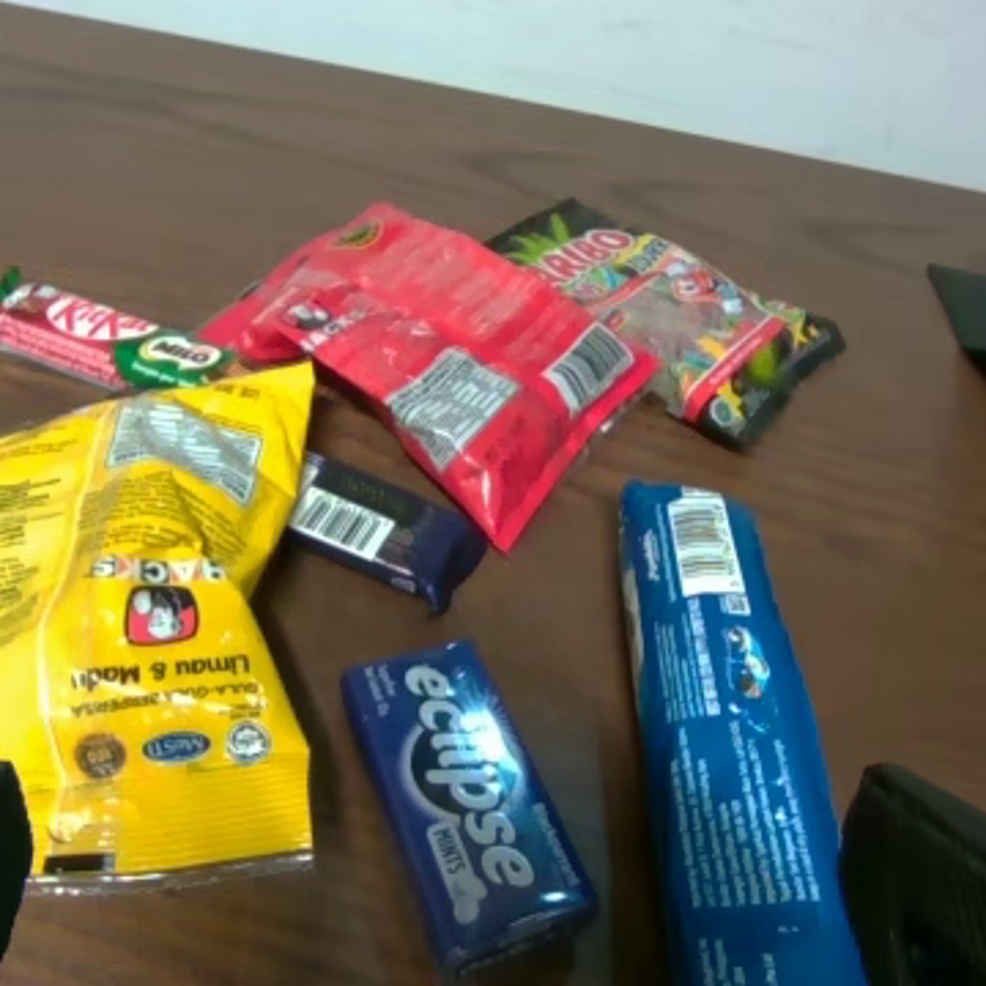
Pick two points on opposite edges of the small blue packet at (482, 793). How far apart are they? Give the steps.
Physical size ≈ 3.8 cm
Opposite edges: (391, 827), (535, 774)
Size in the image = √((535 - 391)² + (827 - 774)²) = 153 px
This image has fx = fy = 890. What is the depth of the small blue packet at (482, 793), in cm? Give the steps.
Distance from the camera = focal length × physical size / size in the image = 890 × 3.8 / 153 = 22.1 cm
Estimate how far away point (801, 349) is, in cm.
39.1
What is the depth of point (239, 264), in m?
0.40
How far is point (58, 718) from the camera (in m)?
0.20
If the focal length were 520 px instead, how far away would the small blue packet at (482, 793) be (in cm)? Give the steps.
Distance from the camera = focal length × physical size / size in the image = 520 × 3.8 / 153 = 12.9 cm
